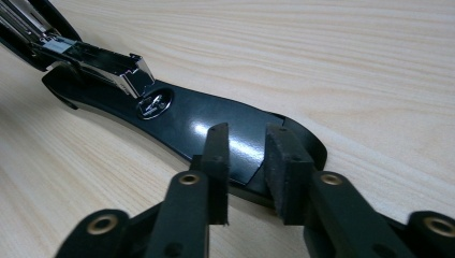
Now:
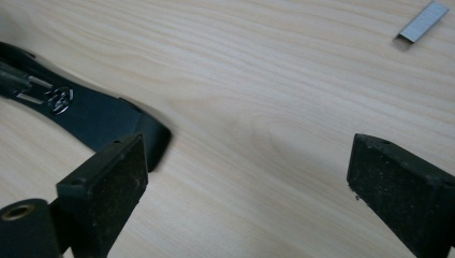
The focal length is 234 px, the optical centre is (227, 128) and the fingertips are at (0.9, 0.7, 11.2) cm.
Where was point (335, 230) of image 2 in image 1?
out of view
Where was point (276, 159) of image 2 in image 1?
out of view
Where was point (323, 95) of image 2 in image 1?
out of view
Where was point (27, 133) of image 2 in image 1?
[88, 149]
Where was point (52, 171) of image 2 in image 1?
[113, 201]
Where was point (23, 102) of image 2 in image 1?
[99, 107]
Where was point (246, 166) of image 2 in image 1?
out of view
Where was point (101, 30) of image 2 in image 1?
[204, 46]
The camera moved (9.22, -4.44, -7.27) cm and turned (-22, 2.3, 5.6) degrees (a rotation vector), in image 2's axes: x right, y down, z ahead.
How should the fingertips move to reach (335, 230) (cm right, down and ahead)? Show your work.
In image 1: out of view, so can't triangulate
Depth by eye: about 15.5 cm
Right of the camera = (x - centre x) * depth / focal length = (335 - 227) * 15.5 / 234 = 7.2 cm
Down from the camera = (y - centre y) * depth / focal length = (230 - 128) * 15.5 / 234 = 6.8 cm
From the fingertips = (right, down, depth) - fingertips = (7.2, 6.8, 15.5) - (0.9, 0.7, 11.2) = (6.3, 6.1, 4.3) cm
Is that point where the fingertips would close? no
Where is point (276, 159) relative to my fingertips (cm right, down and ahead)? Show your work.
In image 1: out of view, so can't triangulate
Depth by eye: about 17.4 cm
Right of the camera = (x - centre x) * depth / focal length = (276 - 227) * 17.4 / 234 = 3.6 cm
Down from the camera = (y - centre y) * depth / focal length = (159 - 128) * 17.4 / 234 = 2.3 cm
From the fingertips = (right, down, depth) - fingertips = (3.6, 2.3, 17.4) - (0.9, 0.7, 11.2) = (2.7, 1.6, 6.2) cm
Is that point where the fingertips would close? no
